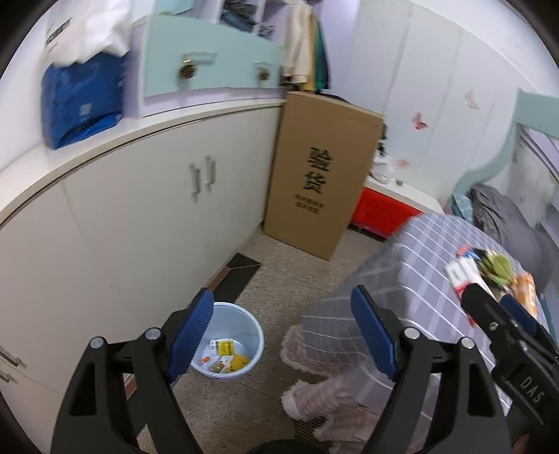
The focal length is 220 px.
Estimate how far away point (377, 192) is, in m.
1.260
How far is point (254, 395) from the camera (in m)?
0.631
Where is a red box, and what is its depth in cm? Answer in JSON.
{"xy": [381, 213], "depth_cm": 130.7}
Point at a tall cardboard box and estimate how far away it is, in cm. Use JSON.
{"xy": [321, 168], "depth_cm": 94.2}
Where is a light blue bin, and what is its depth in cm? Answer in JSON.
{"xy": [241, 318], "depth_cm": 65.4}
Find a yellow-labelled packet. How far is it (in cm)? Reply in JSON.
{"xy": [225, 346], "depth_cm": 72.4}
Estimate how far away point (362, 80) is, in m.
1.141
